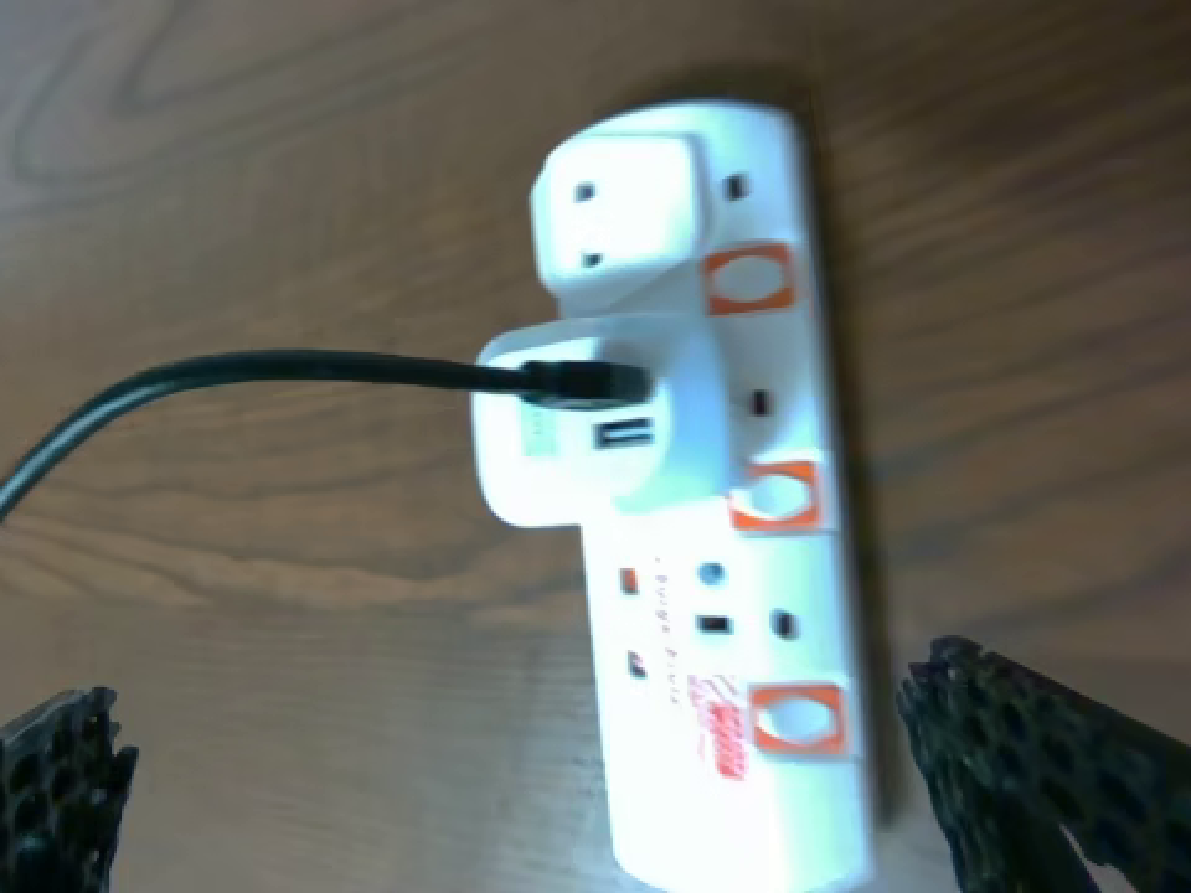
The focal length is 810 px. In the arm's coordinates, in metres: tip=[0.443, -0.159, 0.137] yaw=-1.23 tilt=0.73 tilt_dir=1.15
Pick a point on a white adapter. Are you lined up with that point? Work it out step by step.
White adapter: at (693, 479)
Going straight down, the gripper lands at: (756, 607)
Gap right in the image: about -0.007 m
Gap up in the image: about 0.031 m
Image right, in the arm's axes = (cos(yaw), sin(yaw)) = (cos(-1.23), sin(-1.23)) = (0.334, -0.942)
Image up, in the arm's axes = (-sin(yaw), cos(yaw)) = (0.942, 0.334)
Move = gap right * image right + gap up * image up = -0.007 * (0.334, -0.942) + 0.031 * (0.942, 0.334) = (0.027, 0.017) m
New position = tip + move = (0.443, -0.159) + (0.027, 0.017) = (0.470, -0.142) m
Length of the move = sqrt(0.027^2 + 0.017^2) = 0.032 m
Lined up (within 0.02 m)? 0.032 >= 0.02, so no
